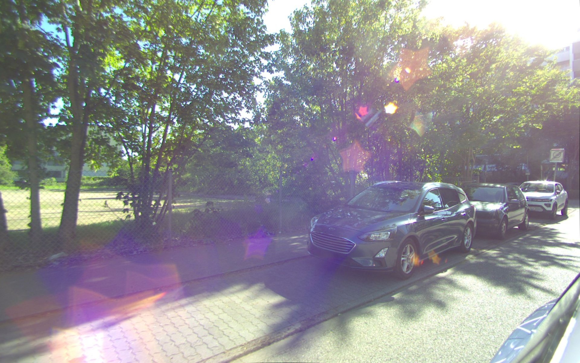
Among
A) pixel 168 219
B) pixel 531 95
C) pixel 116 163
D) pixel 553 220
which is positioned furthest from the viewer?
pixel 531 95

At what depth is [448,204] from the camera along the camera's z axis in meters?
5.90

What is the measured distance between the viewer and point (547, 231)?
8.87 m

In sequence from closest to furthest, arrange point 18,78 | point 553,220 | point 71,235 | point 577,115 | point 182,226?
point 18,78, point 71,235, point 182,226, point 553,220, point 577,115

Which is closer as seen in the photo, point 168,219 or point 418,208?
point 418,208

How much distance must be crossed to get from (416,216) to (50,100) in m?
8.76

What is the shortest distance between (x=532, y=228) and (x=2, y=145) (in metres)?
14.1

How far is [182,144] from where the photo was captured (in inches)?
310

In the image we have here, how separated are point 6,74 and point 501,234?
34.7 ft

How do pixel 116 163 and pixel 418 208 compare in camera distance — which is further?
pixel 116 163

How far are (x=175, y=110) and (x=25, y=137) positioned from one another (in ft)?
10.5

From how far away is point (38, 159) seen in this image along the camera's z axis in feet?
21.1

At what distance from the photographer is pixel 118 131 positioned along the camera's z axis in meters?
7.26

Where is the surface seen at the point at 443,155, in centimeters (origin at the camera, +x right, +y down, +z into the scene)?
(882, -121, 1676)

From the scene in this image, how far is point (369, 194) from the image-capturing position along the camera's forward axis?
598 centimetres

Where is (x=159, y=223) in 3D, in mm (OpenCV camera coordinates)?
(-2897, 995, 6863)

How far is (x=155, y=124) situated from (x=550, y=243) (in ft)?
33.8

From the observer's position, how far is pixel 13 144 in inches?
241

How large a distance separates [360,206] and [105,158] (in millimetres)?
7237

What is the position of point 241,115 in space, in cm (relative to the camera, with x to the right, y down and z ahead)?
(-118, -159, 788)

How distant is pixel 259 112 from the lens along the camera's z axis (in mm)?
9107

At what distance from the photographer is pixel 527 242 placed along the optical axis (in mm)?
7436

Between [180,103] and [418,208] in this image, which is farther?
[180,103]
